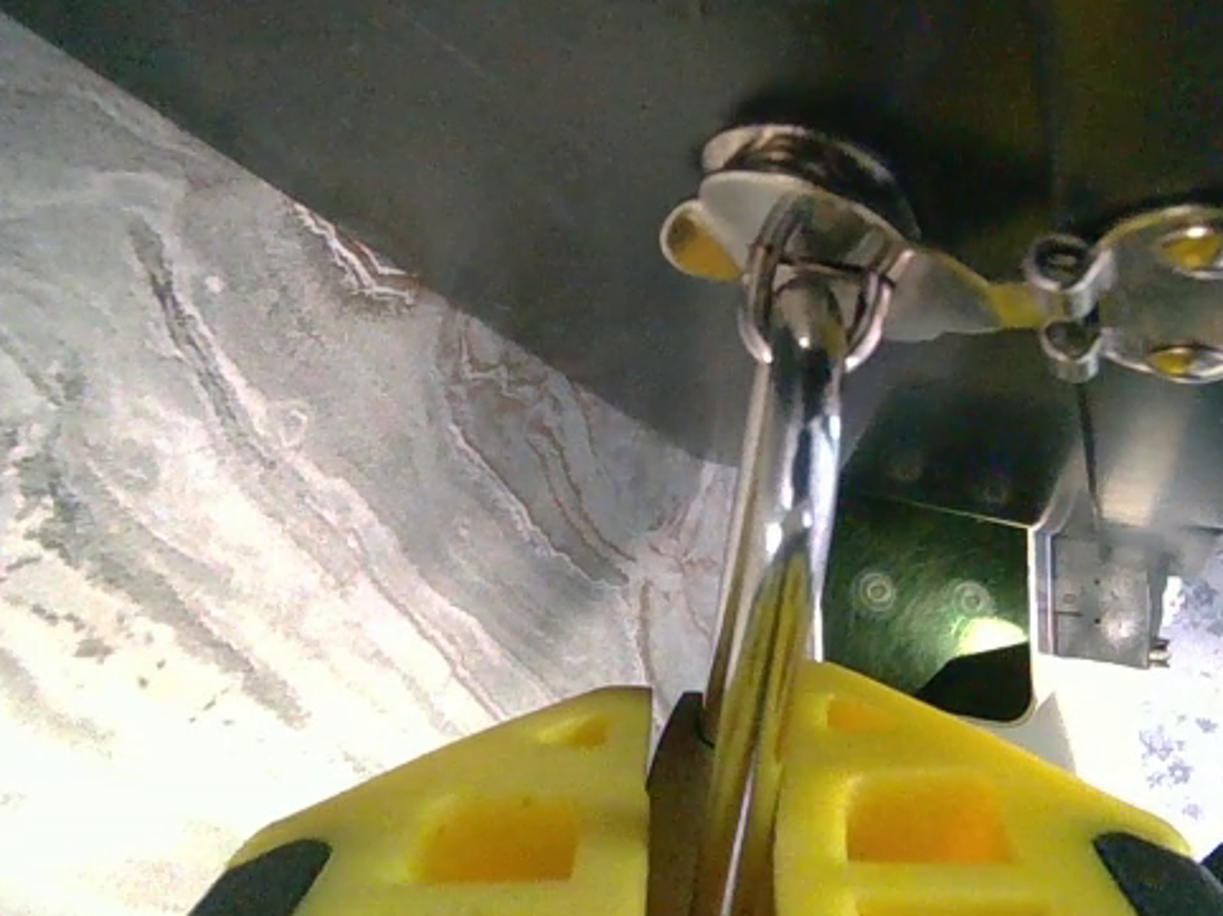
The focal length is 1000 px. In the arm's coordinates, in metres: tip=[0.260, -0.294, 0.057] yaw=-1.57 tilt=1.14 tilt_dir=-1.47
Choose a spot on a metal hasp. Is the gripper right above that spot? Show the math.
Metal hasp: pixel (813, 229)
Spot straight below the gripper: (354, 617)
Offset right in the picture ≈ 0.001 m
Offset up in the picture ≈ 0.049 m
Picture right, in the arm's axes = (cos(yaw), sin(yaw)) = (cos(-1.57), sin(-1.57)) = (0.001, -1.000)
Picture up, in the arm's axes = (-sin(yaw), cos(yaw)) = (1.000, 0.001)
Move = offset right × picture right + offset up × picture up = 0.001 × (0.001, -1.000) + 0.049 × (1.000, 0.001) = (0.049, -0.001) m
New position = tip + move = (0.260, -0.294) + (0.049, -0.001) = (0.309, -0.295) m
Length of the move = √(0.049² + (-0.001)²) = 0.049 m
Lined up (within 0.02 m)? 0.049 ≥ 0.02, so no
